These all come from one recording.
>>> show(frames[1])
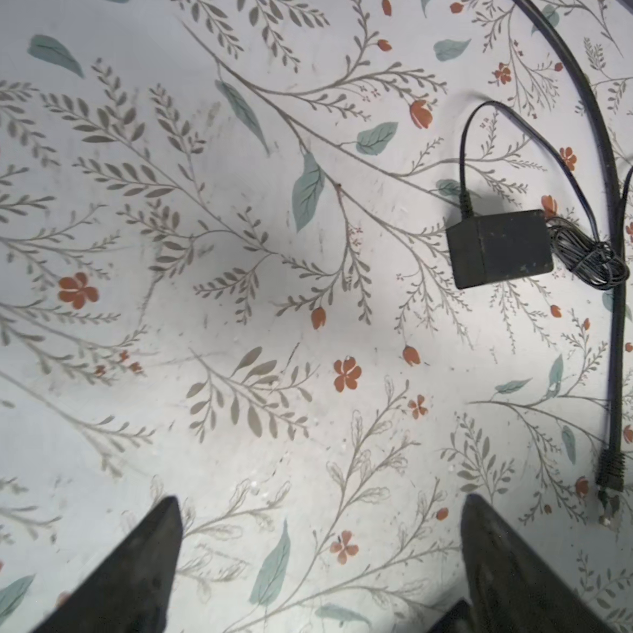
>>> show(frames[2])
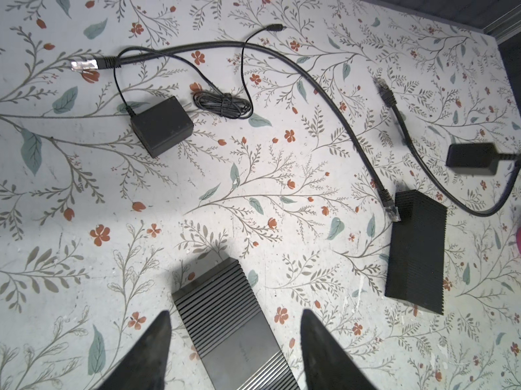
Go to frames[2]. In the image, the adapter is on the left.
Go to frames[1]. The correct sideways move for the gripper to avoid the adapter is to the left.
